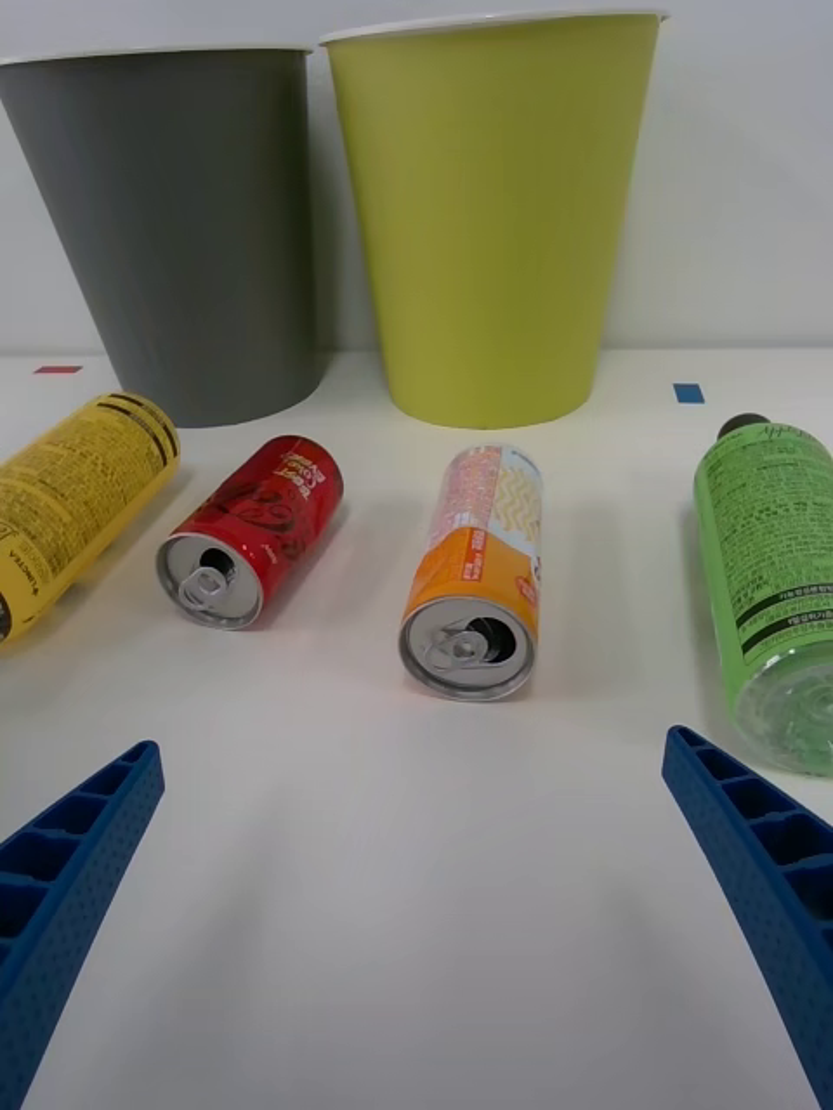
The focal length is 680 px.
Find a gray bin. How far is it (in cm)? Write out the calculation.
Pixel: (181, 228)
Edges: (151, 53), (179, 425)
Size in pixels = sqrt((179 - 151)^2 + (425 - 53)^2) = 373 px
Real size ≈ 22.8 cm
Depth = focal length * real size / size in pixels = 680 * 22.8 / 373 = 41.6 cm
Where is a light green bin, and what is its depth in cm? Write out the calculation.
Pixel: (490, 208)
Edges: (493, 22), (516, 427)
Size in pixels = sqrt((516 - 493)^2 + (427 - 22)^2) = 406 px
Real size ≈ 22.8 cm
Depth = focal length * real size / size in pixels = 680 * 22.8 / 406 = 38.2 cm
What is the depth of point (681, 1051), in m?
0.17
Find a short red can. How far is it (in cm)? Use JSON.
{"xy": [250, 524], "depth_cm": 30.3}
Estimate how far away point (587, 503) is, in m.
0.39
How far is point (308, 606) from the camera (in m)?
0.33
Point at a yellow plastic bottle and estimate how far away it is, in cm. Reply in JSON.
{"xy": [59, 503], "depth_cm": 32.2}
